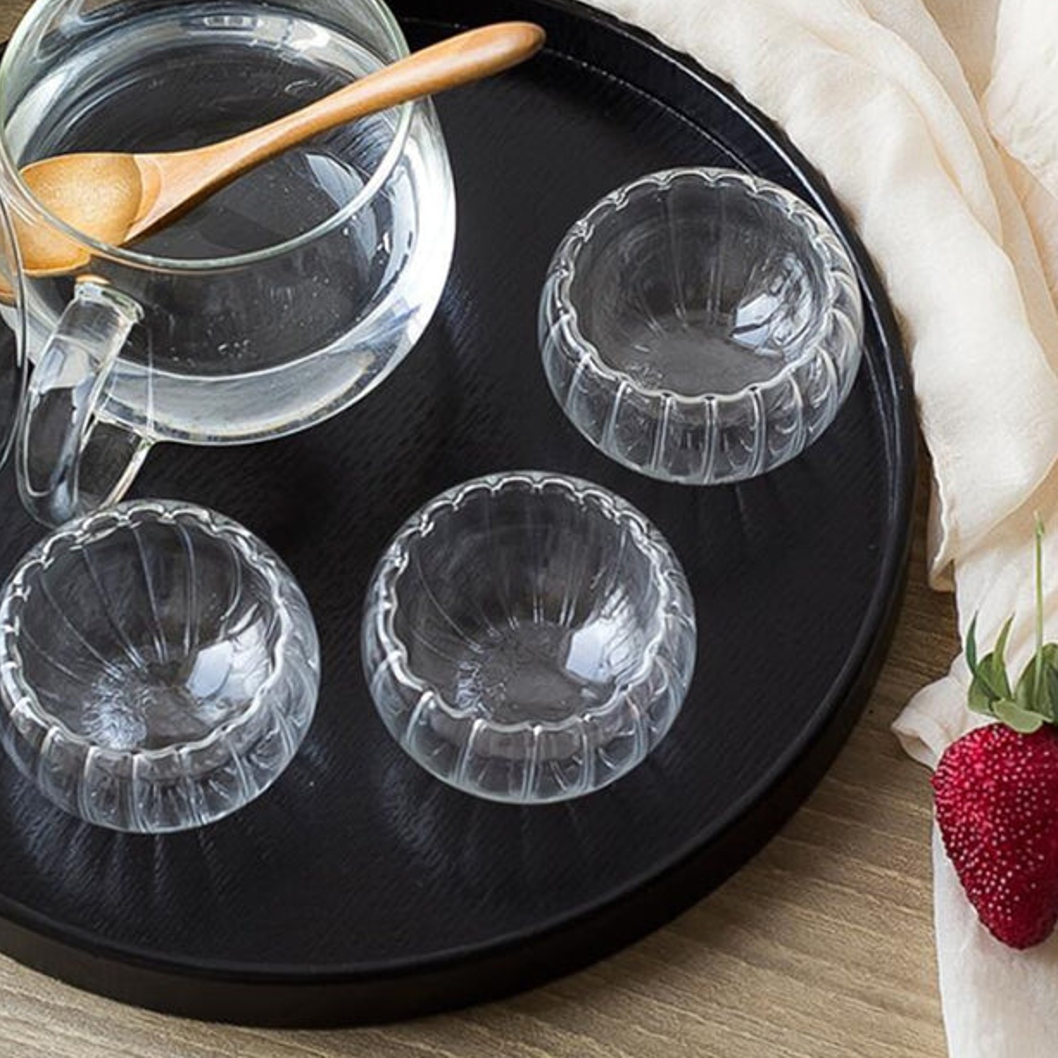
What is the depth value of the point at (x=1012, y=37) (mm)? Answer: about 899 millimeters
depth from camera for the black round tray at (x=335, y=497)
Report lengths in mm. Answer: about 827 millimeters
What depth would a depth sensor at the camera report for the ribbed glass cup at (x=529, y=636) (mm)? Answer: about 818 millimeters
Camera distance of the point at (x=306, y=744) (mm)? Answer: about 790 millimeters
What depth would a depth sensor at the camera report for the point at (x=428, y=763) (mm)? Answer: about 780 millimeters
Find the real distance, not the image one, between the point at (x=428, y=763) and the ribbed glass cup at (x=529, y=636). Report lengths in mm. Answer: about 52 millimeters
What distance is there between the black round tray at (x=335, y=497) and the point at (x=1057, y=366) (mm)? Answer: about 175 millimeters
